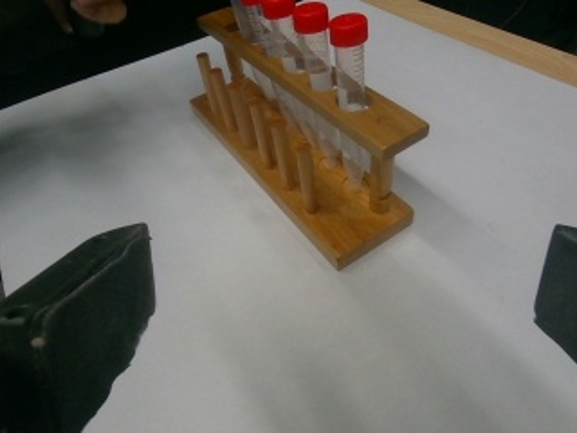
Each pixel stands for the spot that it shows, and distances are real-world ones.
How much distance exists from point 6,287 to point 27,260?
2.3 centimetres

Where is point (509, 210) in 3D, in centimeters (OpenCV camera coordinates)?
(16.0, -0.5, 27.7)

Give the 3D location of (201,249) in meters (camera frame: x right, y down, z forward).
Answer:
(-0.062, 0.024, 0.284)

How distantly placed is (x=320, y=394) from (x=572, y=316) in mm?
159

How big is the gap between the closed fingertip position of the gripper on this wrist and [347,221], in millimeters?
158

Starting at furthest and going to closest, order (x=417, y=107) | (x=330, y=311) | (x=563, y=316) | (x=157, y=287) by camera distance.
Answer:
(x=417, y=107), (x=157, y=287), (x=330, y=311), (x=563, y=316)

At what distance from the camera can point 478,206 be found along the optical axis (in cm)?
28.2

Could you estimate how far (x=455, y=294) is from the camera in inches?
9.38

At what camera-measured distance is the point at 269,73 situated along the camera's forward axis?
11.01 inches

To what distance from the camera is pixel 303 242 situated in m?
0.279

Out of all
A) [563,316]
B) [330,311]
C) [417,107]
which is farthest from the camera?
[417,107]

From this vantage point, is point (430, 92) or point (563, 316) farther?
point (430, 92)

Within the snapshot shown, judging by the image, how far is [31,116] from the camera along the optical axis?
0.433m

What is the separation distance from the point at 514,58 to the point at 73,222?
1.620ft

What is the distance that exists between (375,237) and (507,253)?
0.088 meters

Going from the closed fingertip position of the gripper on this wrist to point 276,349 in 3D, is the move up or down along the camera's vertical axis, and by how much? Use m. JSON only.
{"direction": "down", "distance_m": 0.071}

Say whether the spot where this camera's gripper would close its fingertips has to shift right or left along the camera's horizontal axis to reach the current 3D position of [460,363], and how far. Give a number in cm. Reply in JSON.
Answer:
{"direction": "right", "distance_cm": 8.1}

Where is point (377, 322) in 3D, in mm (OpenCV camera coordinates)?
(53, 63, 232)

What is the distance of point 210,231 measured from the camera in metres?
0.295

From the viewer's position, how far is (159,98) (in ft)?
1.421

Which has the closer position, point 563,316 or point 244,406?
point 563,316

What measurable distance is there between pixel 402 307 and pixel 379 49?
331 mm

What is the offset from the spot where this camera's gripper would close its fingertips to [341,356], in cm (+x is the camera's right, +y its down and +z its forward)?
(1.7, 7.3, 10.9)

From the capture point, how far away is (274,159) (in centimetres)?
31.5

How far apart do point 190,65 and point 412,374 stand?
419mm

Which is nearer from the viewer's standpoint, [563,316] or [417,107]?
[563,316]

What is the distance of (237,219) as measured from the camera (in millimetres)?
300
